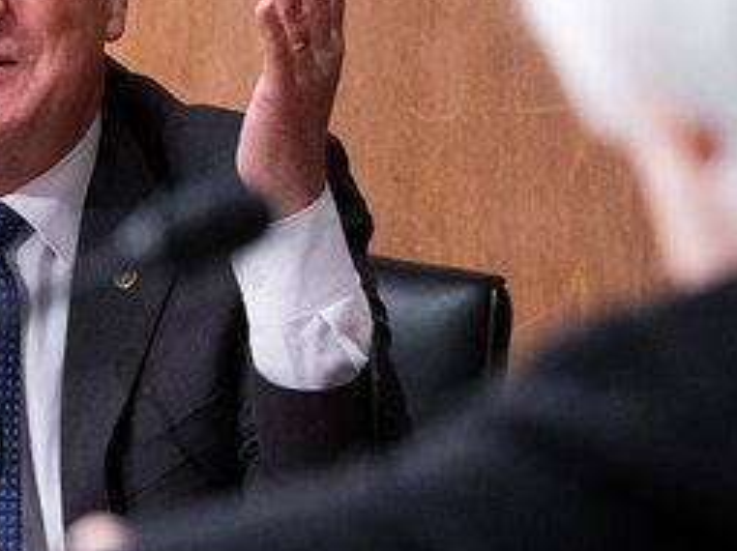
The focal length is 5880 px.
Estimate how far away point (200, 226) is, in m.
2.836
